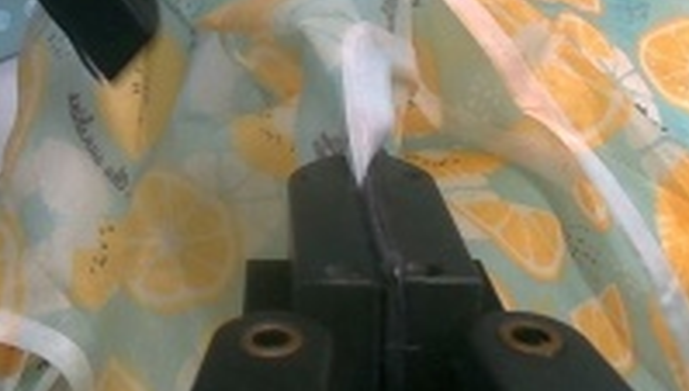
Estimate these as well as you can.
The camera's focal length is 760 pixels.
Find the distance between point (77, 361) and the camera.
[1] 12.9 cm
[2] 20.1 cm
[2] 20.1 cm
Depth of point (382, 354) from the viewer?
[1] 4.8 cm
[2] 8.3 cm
[2] 8.3 cm
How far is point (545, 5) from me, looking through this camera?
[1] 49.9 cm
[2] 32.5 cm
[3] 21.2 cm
[2] 32.5 cm
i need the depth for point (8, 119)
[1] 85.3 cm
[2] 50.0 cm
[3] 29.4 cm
[3] 29.4 cm
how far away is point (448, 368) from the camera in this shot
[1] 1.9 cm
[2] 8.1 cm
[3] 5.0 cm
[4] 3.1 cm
[2] 8.1 cm
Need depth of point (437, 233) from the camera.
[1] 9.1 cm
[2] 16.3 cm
[1] 9.1 cm
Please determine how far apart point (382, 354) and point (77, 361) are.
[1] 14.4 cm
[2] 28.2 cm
[1] 14.4 cm
